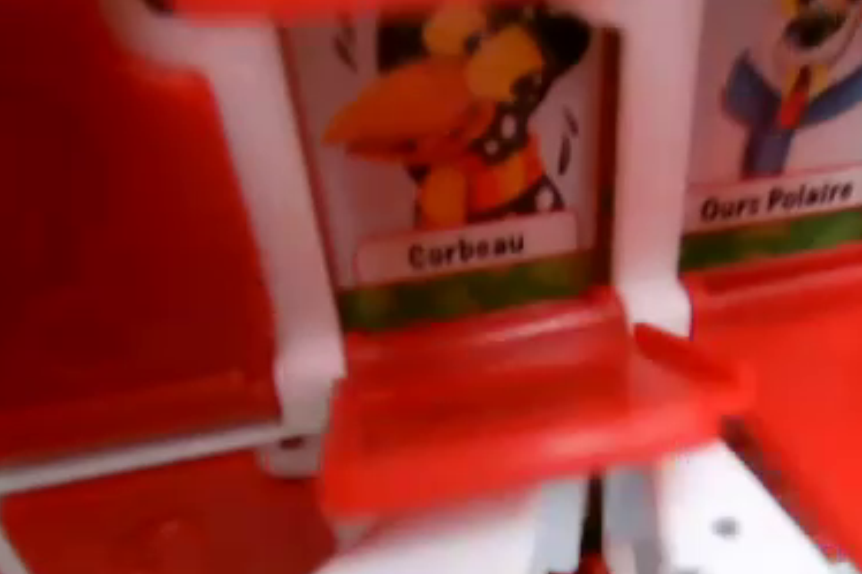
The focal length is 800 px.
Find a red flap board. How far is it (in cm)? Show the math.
Position in the image: (487, 404)
Endpoints: (327, 436), (703, 362)
Size in the image = sqrt((703 - 327)^2 + (436 - 362)^2) = 383 px
Physical size: about 3.1 cm
Distance = focal length * physical size / size in the image = 800 * 3.1 / 383 = 6.5 cm
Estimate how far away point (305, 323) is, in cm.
6.8
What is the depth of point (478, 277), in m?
0.076
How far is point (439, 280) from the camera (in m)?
0.075
